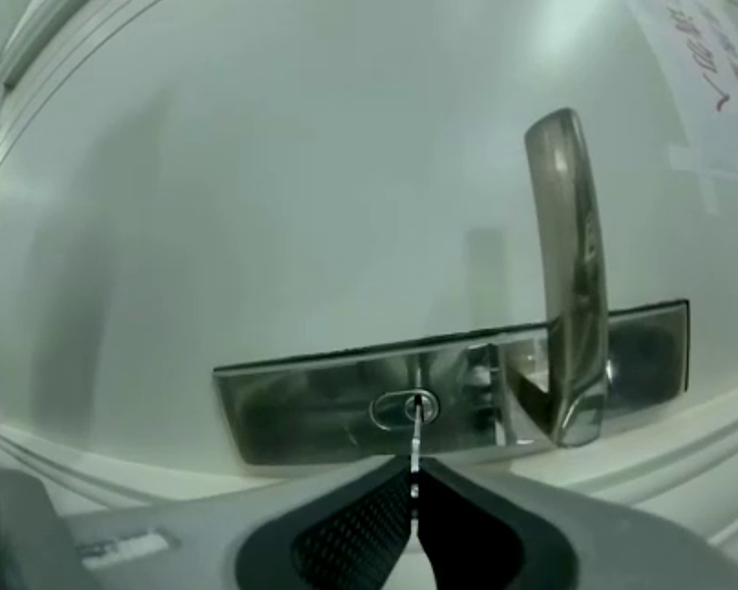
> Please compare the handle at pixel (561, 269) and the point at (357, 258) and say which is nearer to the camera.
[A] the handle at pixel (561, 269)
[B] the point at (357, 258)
A
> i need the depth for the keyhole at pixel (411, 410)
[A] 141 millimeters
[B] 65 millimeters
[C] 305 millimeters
A
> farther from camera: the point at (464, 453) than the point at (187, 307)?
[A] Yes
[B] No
B
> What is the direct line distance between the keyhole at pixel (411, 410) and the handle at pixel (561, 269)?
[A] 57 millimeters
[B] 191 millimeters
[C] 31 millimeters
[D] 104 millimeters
D
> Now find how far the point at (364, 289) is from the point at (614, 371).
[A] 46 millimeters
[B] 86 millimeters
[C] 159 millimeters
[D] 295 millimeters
C
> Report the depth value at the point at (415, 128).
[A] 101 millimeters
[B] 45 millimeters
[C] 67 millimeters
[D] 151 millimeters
D
